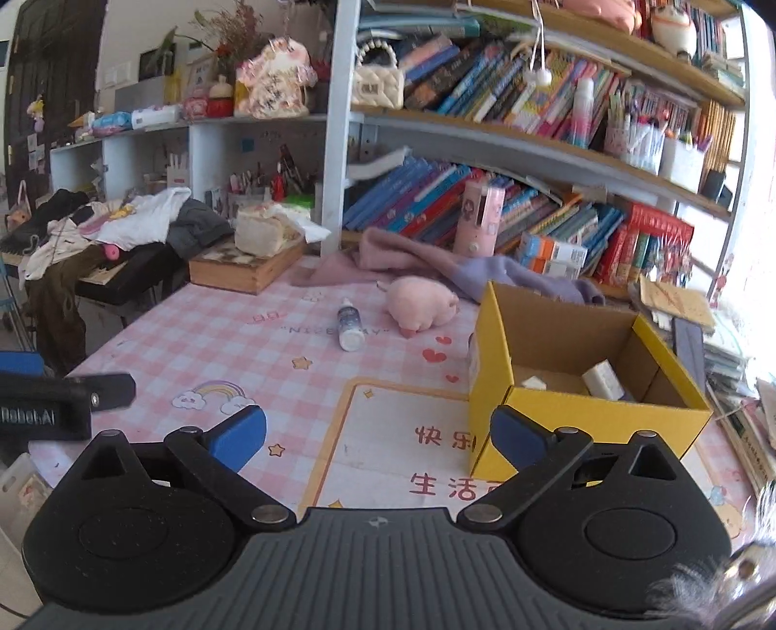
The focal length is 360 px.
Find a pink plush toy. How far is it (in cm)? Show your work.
Location: (422, 306)
Opposite edges: (387, 311), (451, 291)
Span in pixels = sqrt((451 - 387)^2 + (311 - 291)^2) = 67 px
True span ≈ 10.2 cm
Depth = focal length * true span / span in pixels = 360 * 10.2 / 67 = 54.8 cm
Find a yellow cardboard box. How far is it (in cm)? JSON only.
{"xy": [582, 417], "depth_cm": 25.9}
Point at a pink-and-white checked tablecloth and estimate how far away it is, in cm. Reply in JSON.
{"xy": [204, 339], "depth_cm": 46.8}
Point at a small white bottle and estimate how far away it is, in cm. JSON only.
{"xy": [350, 323], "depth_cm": 48.3}
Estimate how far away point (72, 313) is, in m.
0.567
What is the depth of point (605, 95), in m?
0.547
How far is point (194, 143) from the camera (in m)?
0.767
